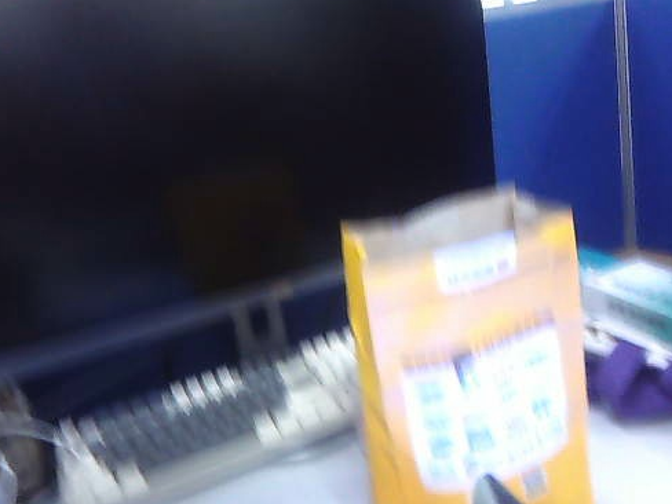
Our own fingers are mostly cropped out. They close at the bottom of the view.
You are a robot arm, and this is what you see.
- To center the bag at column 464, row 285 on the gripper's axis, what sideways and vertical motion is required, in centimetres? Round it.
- 11 centimeters to the right and 14 centimeters down
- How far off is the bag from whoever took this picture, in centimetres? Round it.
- ~39 centimeters
